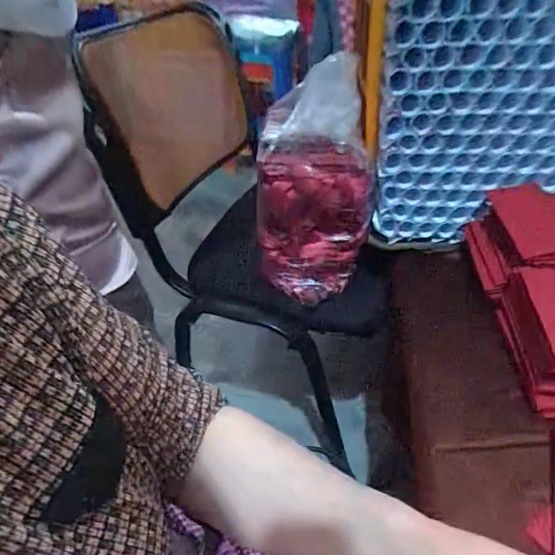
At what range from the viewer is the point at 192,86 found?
1.254 metres

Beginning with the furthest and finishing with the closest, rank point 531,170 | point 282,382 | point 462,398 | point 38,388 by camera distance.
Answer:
point 282,382 → point 462,398 → point 531,170 → point 38,388

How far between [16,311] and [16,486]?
3.04 inches

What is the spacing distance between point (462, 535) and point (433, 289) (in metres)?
0.498

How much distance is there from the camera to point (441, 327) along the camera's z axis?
67.6 centimetres

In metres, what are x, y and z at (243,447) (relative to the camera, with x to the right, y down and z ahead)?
(-0.024, 0.123, 0.307)

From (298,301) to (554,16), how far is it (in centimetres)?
47.2

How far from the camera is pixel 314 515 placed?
0.840 ft

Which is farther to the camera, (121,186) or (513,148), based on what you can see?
(121,186)

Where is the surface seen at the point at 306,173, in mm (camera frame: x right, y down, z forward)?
(41, -139, 606)

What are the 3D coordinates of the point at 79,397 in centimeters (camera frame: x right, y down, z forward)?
(-9.6, 5.9, 21.6)

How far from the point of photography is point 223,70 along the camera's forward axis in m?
1.147

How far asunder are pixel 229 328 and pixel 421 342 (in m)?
0.319

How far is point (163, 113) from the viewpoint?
56.07 inches

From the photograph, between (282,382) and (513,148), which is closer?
(513,148)

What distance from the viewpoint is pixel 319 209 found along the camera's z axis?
2.111ft

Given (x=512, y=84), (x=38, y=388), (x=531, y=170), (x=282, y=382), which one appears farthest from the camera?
(x=282, y=382)

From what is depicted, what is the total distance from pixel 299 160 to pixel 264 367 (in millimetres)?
352

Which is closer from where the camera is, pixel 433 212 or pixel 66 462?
pixel 66 462

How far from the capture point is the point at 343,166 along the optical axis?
0.598 metres

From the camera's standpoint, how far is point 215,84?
3.989 ft

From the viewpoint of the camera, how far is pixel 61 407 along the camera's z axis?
0.684 feet

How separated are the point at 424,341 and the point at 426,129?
0.319 meters
